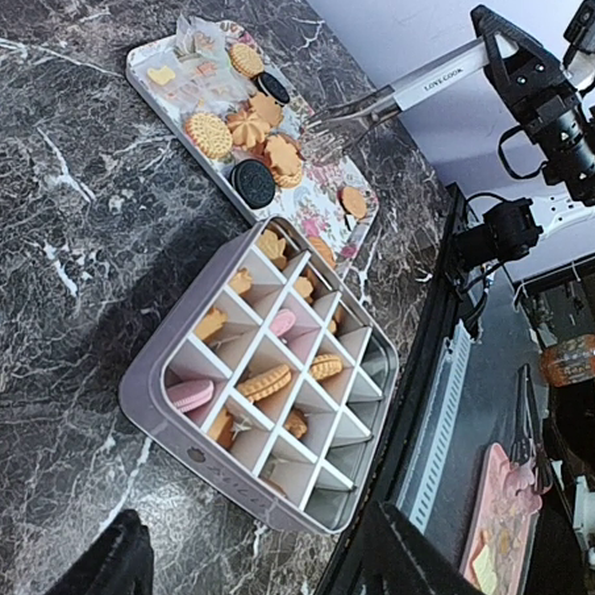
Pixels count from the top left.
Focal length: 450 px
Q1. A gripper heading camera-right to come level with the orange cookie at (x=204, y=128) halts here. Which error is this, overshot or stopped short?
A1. Overshot

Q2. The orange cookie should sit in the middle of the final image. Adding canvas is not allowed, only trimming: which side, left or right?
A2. Right

